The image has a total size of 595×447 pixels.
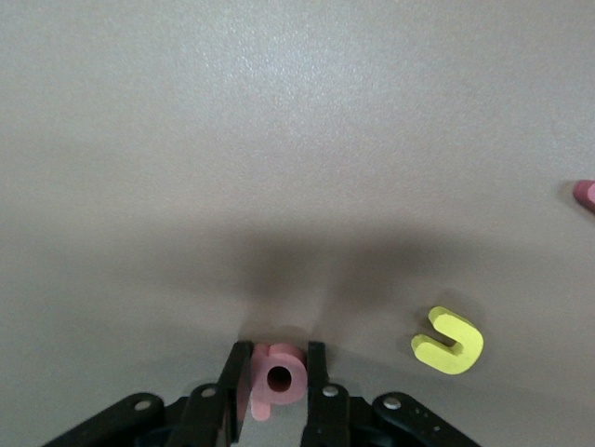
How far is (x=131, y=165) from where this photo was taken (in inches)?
5.75

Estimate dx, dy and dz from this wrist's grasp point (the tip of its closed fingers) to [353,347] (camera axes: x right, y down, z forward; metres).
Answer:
(0.033, -0.010, -0.009)

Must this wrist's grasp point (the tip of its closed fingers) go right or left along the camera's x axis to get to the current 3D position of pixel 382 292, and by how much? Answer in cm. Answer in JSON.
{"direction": "right", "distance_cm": 4.5}

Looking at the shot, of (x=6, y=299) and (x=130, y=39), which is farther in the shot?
(x=6, y=299)

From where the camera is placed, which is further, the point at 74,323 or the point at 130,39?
the point at 74,323

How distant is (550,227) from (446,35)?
8.5cm

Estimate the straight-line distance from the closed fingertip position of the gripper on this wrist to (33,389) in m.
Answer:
0.116

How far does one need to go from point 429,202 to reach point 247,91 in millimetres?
83

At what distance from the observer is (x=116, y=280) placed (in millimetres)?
155

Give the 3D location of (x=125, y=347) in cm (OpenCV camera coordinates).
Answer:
(-7.9, 5.4, 16.1)

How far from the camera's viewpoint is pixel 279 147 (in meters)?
0.142

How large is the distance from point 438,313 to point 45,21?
0.628ft

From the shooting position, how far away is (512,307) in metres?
0.148

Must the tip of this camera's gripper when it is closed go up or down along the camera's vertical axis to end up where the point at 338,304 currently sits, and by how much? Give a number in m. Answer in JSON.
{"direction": "up", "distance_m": 0.030}

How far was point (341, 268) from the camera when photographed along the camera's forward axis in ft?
0.489

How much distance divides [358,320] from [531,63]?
0.119 meters

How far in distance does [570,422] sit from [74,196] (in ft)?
0.765

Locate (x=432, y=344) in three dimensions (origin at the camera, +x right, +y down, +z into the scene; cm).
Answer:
(5.4, 4.7, 14.5)

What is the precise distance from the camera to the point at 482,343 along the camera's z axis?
0.497ft

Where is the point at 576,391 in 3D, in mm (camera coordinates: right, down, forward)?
(118, 70, 153)

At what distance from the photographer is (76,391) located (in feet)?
0.546

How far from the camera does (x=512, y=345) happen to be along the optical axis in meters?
0.151

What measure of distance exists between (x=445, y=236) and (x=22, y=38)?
0.183 metres

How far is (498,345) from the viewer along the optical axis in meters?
0.151
